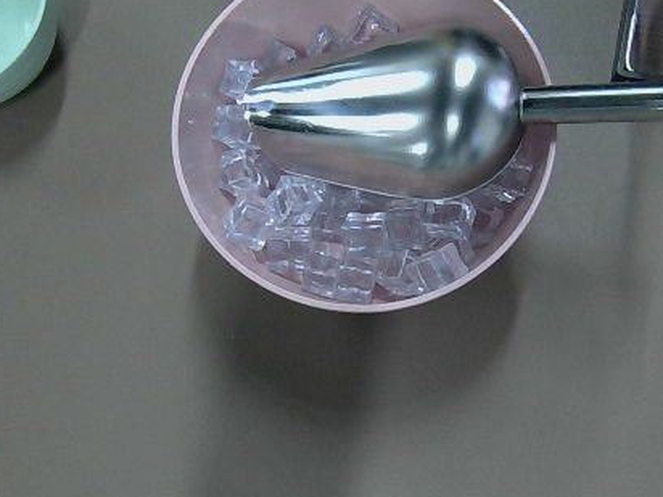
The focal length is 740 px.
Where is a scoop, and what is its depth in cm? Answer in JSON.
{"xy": [424, 115], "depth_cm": 36.5}
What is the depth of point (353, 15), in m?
0.43
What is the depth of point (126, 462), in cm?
44.7
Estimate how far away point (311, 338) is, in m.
0.46
